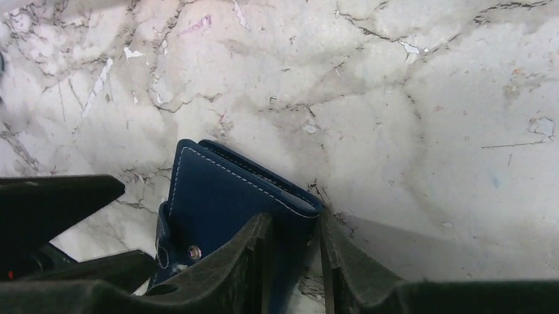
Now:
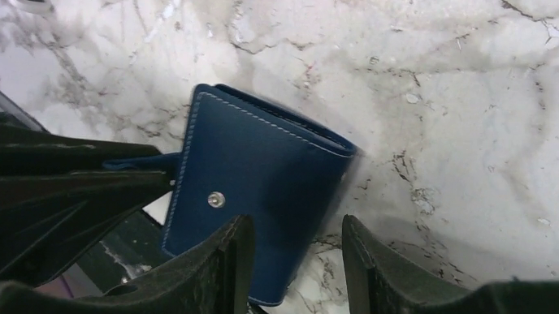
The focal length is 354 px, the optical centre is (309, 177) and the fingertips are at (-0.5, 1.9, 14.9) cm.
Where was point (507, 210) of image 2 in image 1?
[414, 220]
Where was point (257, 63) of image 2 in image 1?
[179, 120]
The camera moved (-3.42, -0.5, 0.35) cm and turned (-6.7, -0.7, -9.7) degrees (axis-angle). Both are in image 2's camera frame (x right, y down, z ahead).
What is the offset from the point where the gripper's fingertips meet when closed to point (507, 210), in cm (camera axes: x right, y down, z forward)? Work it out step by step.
Match in image 1: (414, 220)
Lens distortion: small
Without the rotation = (414, 220) rotated by (6.7, 0.7, 9.7) degrees = (412, 196)
Parallax in x = 412 - 507 = -95 px
Pixels from centre = 412 - 309 = 103 px
Depth = (focal length × move right - pixels from centre × move ahead) / parallax = (354 × (-3.42) - 103 × 0.35) / (-95) = (-1210.68 - 36.05) / (-95) = -1246.73 / (-95) = 13.1 cm
Right of the camera = (x - centre x) × depth / focal length = (507 - 309) × 13.1 / 354 = 7.3 cm
Down from the camera = (y - centre y) × depth / focal length = (210 - 177) × 13.1 / 354 = 1.2 cm
Offset = (right, down, depth) - fingertips = (7.3, 1.2, 13.1) - (-0.5, 1.9, 14.9) = (7.8, -0.7, -1.8) cm
Would the fingertips close on that exact spot? no
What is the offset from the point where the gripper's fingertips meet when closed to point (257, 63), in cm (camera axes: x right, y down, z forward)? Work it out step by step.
Match in image 1: (179, 120)
Lens distortion: small
Without the rotation = (179, 120) rotated by (6.7, 0.7, 9.7) degrees = (195, 55)
Parallax in x = 195 - 257 = -62 px
Pixels from centre = 195 - 309 = -114 px
Depth = (focal length × move right - pixels from centre × move ahead) / parallax = (354 × (-3.42) - (-114) × 0.35) / (-62) = (-1210.68 - (-39.9)) / (-62) = -1170.78 / (-62) = 18.9 cm
Right of the camera = (x - centre x) × depth / focal length = (257 - 309) × 18.9 / 354 = -2.8 cm
Down from the camera = (y - centre y) × depth / focal length = (63 - 177) × 18.9 / 354 = -6.1 cm
Offset = (right, down, depth) - fingertips = (-2.8, -6.1, 18.9) - (-0.5, 1.9, 14.9) = (-2.3, -8.0, 4.0) cm
Would the fingertips close on that exact spot? no
